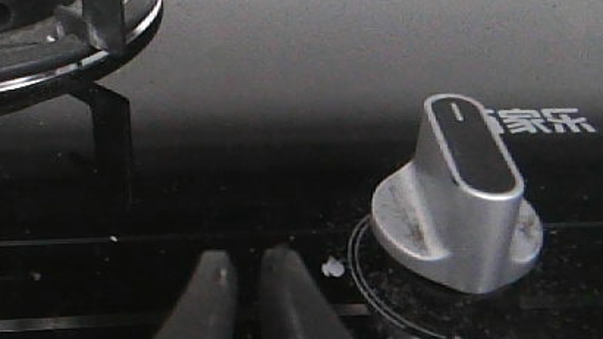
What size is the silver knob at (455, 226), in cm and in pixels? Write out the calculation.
Actual size: about 3.8 cm
Edge pixels: (427, 278), (502, 142)
Apparent size = sqrt((502 - 427)^2 + (278 - 142)^2) = 155 px
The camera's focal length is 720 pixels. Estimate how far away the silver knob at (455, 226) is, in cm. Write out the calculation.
Distance from the camera = focal length * actual size / apparent size = 720 * 3.8 / 155 = 17.7 cm
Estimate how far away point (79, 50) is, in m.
0.28
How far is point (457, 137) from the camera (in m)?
0.18
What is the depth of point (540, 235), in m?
0.19
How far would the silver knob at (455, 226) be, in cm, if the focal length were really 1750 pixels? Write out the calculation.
Distance from the camera = focal length * actual size / apparent size = 1750 * 3.8 / 155 = 42.9 cm
